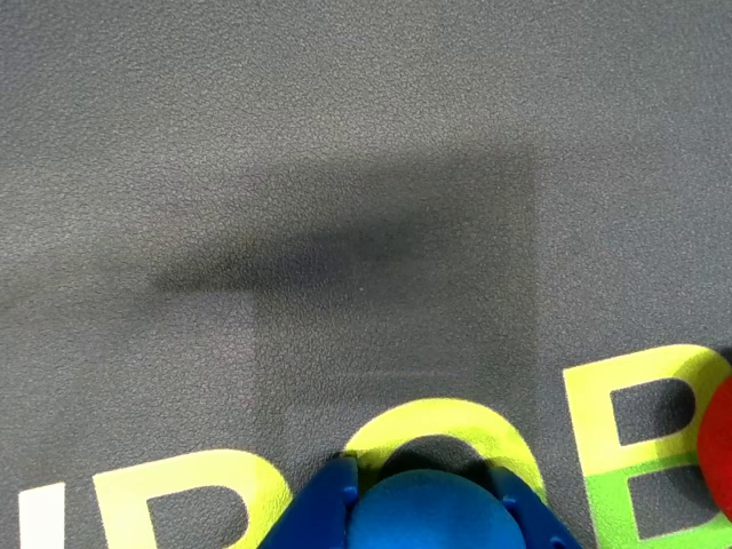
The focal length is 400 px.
* **point (370,323) camera range:** 12 centimetres
* **estimated depth of point (523,222):** 12 centimetres
* **distance between point (558,28) and point (681,320):** 10 centimetres
* **point (558,28) z distance from camera:** 12 centimetres
* **point (325,229) camera depth:** 12 centimetres
